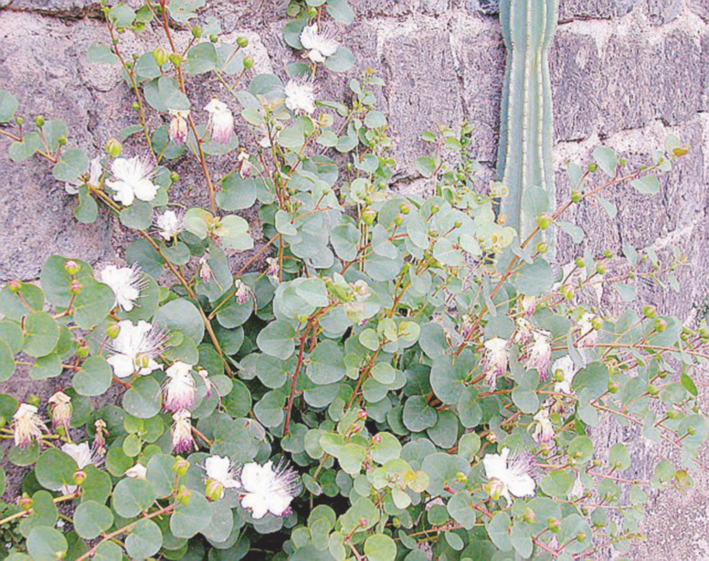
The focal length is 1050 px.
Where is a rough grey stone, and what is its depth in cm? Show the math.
Position in the image: (419, 91)
Endpoints: (412, 173), (425, 31)
Size in pixels = √((425 - 412)² + (173 - 31)²) = 143 px
Actual size ≈ 19.0 cm
Distance = focal length · actual size / size in pixels = 1050 · 19.0 / 143 = 139.5 cm
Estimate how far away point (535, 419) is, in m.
1.142
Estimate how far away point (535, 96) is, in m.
1.451
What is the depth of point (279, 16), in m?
1.247
